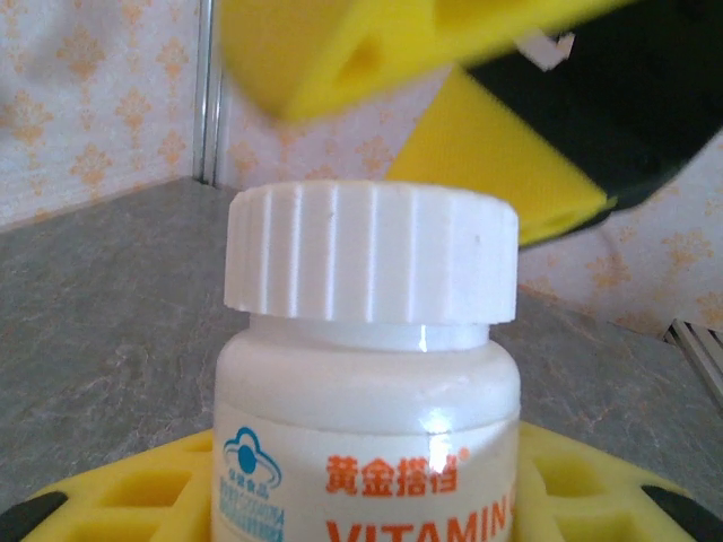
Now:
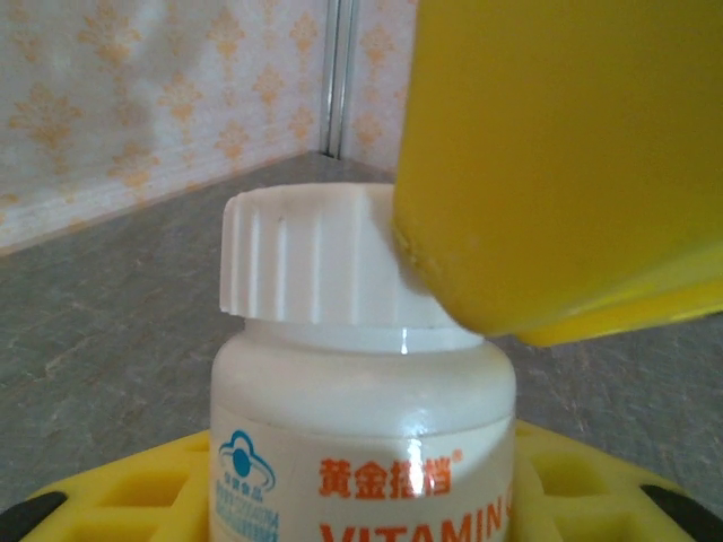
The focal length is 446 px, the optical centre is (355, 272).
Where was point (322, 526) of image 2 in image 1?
moved
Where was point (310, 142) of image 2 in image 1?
[182, 168]
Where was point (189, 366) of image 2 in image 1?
[30, 425]
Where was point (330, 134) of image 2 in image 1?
[204, 161]
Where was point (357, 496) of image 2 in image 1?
moved
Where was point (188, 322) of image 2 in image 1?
[31, 373]
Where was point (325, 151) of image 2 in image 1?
[199, 178]
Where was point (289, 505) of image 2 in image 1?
moved
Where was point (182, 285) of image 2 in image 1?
[25, 330]
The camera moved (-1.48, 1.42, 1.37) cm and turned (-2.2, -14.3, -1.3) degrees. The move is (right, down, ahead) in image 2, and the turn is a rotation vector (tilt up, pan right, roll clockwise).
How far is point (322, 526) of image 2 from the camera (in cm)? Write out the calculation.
In image 1: it moved, so can't triangulate
Depth by eye ≈ 5.2 cm
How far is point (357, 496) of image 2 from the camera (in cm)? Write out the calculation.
In image 1: it moved, so can't triangulate
Depth by eye ≈ 5.1 cm
